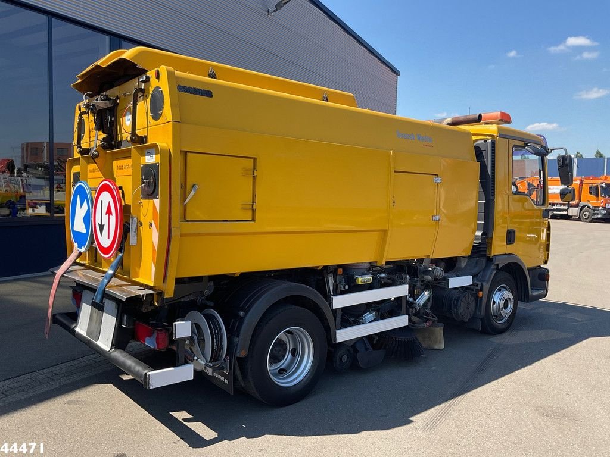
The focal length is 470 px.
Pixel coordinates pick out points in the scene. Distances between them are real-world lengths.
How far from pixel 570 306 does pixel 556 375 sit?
406 centimetres

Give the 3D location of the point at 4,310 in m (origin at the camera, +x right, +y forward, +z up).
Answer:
(-4.32, 6.75, -1.18)

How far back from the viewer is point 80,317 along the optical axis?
437 centimetres

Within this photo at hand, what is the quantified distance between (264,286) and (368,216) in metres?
1.36

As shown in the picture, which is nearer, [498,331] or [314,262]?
[314,262]

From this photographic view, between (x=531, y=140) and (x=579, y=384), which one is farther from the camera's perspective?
(x=531, y=140)

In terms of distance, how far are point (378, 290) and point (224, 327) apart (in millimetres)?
1894

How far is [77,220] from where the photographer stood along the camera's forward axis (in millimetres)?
4492

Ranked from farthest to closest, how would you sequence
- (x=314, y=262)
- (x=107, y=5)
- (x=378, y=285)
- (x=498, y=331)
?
(x=107, y=5) → (x=498, y=331) → (x=378, y=285) → (x=314, y=262)

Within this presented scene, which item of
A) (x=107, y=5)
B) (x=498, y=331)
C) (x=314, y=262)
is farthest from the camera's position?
(x=107, y=5)

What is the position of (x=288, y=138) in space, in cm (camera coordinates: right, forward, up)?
(-15, 411, 79)

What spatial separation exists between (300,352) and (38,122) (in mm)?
7650

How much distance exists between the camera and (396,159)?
5043 mm

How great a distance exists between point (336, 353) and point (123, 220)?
2.45 metres

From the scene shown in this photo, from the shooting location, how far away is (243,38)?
41.4ft

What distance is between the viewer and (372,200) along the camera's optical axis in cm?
481

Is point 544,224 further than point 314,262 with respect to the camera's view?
Yes

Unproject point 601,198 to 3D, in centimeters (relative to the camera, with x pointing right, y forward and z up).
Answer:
(1949, 3088, 198)

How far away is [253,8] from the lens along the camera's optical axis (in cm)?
1285

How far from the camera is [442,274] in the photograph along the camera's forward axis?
5.97 meters

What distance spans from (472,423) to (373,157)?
2.61m

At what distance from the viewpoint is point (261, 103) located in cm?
401

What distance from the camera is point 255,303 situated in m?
3.90
